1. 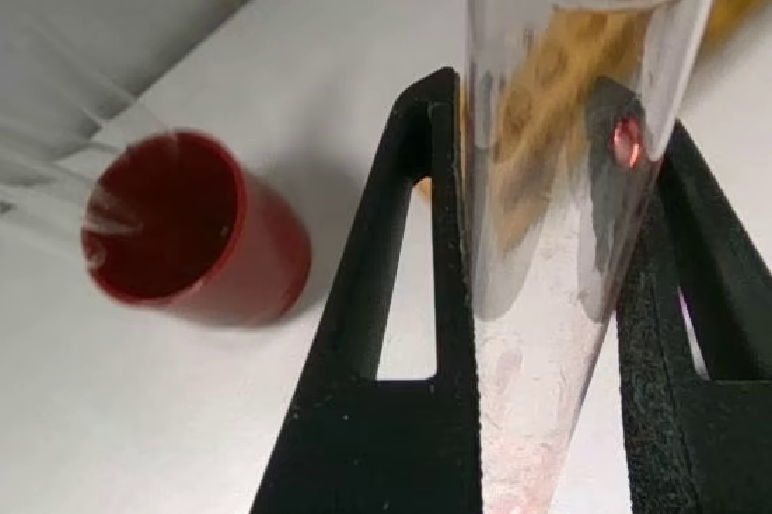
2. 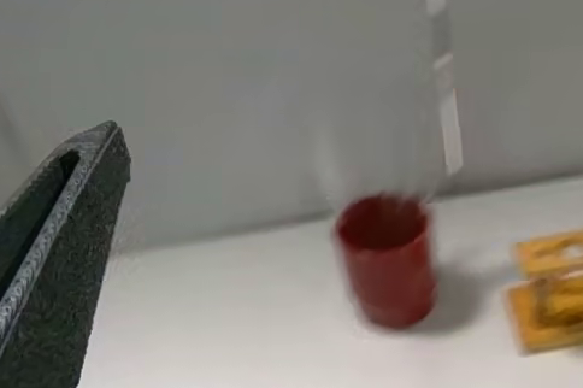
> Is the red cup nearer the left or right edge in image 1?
left
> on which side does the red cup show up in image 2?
right
